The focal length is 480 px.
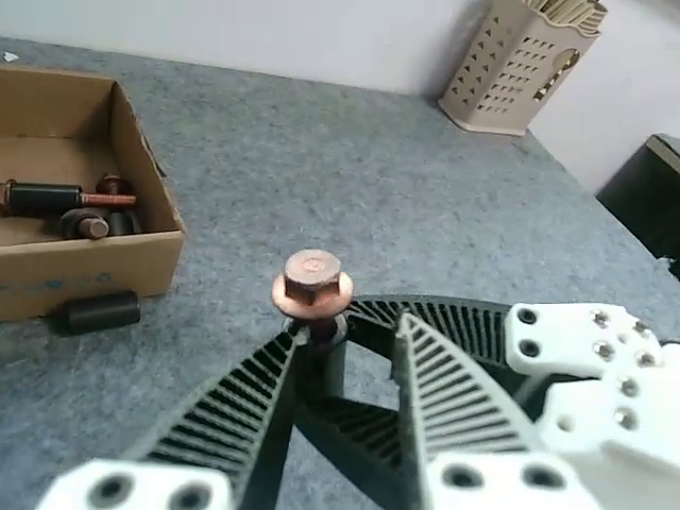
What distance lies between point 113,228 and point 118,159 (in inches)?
2.86

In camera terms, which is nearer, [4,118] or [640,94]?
[4,118]

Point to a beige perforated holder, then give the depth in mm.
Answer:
(516, 63), 620 mm

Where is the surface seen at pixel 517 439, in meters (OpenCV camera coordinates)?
(0.031, 0.032, 0.083)

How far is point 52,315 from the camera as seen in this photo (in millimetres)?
249

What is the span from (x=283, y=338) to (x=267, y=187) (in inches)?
11.22

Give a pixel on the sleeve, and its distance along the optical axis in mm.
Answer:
(98, 312), 246 mm

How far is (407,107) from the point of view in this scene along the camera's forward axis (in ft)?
2.072

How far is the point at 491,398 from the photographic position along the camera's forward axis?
0.304 ft

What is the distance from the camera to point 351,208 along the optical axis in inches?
16.49

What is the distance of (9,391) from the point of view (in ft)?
0.712

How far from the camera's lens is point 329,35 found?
1.758 ft

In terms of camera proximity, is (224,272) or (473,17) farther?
(473,17)

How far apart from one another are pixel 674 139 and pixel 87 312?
1400 millimetres

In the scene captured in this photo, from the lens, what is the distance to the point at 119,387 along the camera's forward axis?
238mm

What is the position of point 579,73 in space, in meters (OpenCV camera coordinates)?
(0.405, -0.307, 0.809)

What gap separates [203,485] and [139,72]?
1.436 ft

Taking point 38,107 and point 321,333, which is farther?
point 38,107

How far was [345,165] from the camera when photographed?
0.466 m
